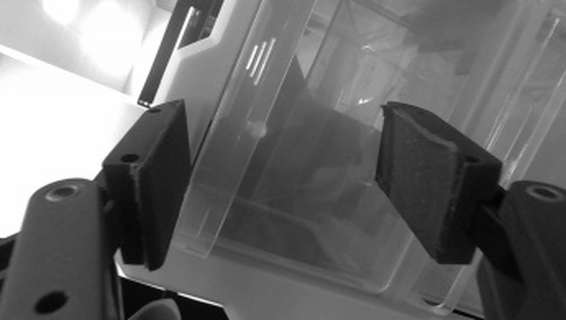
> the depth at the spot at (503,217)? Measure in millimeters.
That's 75 mm.
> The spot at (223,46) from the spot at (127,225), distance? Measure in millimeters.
Roughly 55 mm in a straight line.
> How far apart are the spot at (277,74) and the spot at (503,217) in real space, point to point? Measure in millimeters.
Around 65 mm.
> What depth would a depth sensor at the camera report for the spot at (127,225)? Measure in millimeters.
Depth: 74 mm.
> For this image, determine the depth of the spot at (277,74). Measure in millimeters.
103 mm.
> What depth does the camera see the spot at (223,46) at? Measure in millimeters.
Its depth is about 100 mm.
